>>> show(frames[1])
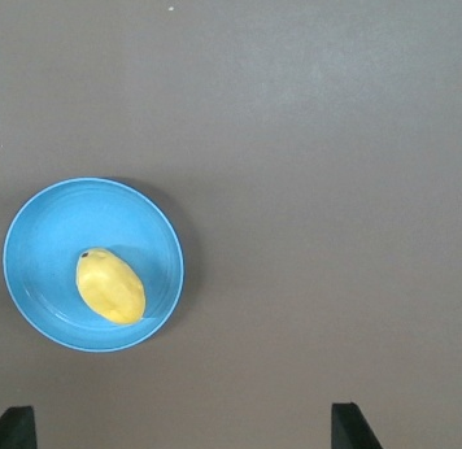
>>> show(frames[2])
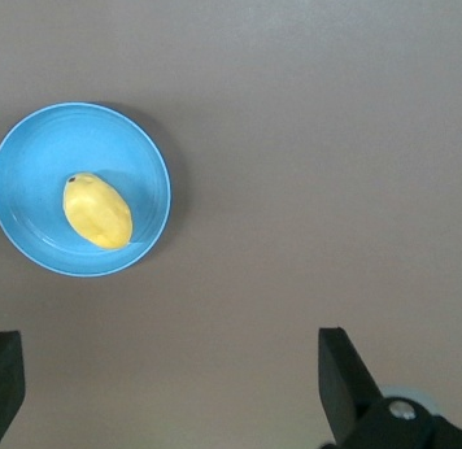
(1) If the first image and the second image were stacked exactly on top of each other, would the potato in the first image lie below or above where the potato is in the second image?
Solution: below
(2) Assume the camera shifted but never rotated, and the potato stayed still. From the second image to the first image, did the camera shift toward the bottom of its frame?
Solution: no
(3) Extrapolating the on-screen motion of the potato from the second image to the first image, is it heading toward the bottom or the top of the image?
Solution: the bottom
